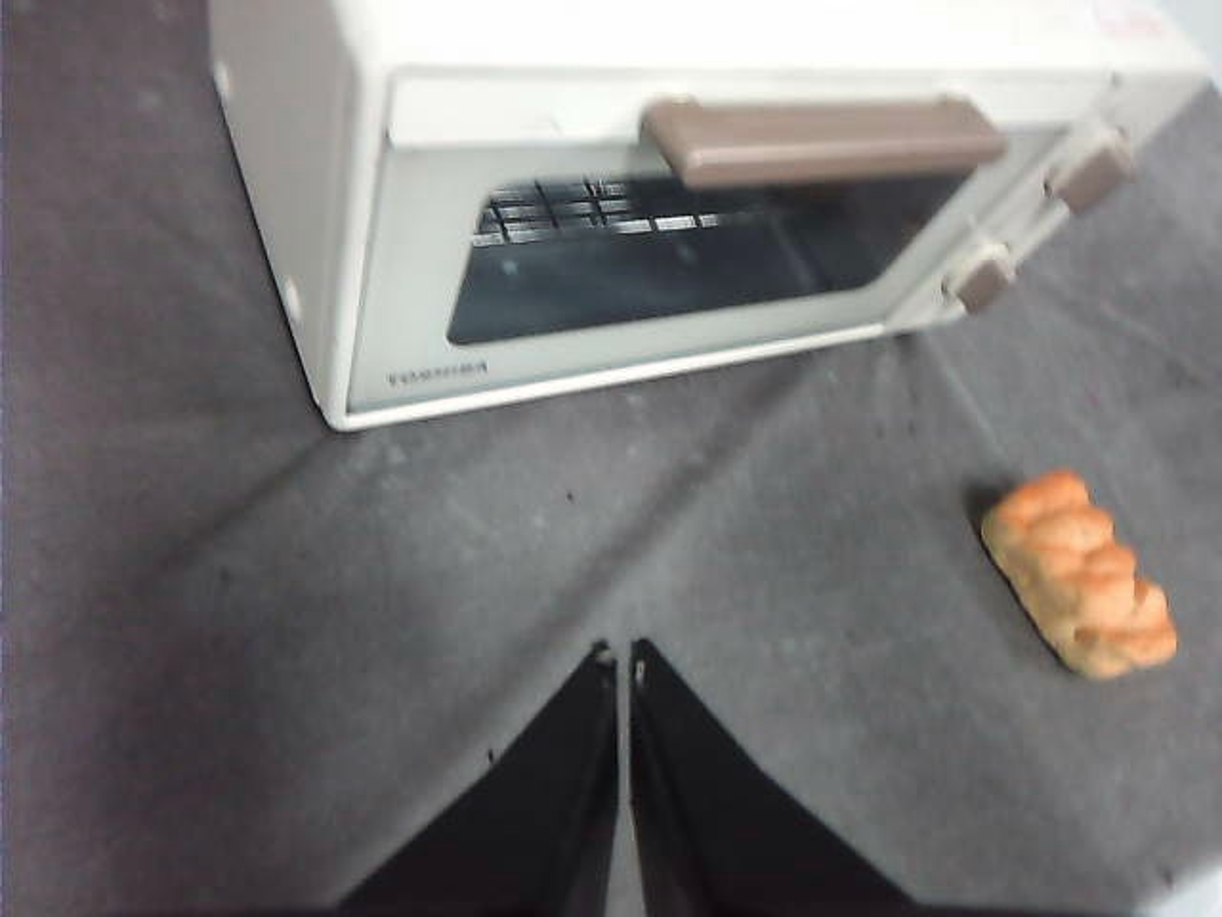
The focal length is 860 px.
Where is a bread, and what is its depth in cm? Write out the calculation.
Location: (1104, 619)
Edges: (1031, 617), (1128, 548)
Apparent size = sqrt((1128 - 1031)**2 + (617 - 548)**2) = 119 px
True size ~ 5.7 cm
Distance from the camera = focal length * true size / apparent size = 860 * 5.7 / 119 = 41.2 cm
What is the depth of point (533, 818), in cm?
7.6
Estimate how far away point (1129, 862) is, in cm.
40.1
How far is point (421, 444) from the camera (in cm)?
39.0
